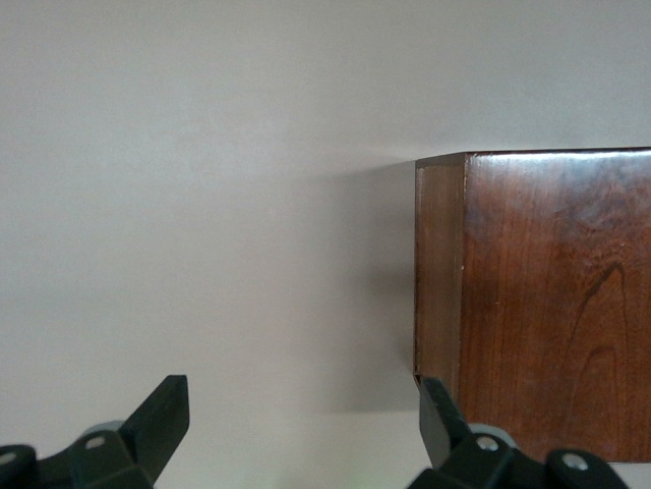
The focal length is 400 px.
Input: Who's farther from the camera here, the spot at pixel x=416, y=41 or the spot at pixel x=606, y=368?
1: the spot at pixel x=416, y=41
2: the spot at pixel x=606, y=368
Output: 1
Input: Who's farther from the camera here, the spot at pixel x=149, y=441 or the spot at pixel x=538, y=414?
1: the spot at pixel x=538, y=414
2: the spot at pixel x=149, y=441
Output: 1
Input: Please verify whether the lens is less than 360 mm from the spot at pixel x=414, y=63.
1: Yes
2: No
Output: 2
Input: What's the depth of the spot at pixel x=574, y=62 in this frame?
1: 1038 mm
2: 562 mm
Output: 2
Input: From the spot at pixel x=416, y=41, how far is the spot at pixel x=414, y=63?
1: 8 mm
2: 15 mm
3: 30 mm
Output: 3
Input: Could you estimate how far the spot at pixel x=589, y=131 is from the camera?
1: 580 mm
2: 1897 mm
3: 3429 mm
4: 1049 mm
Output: 1
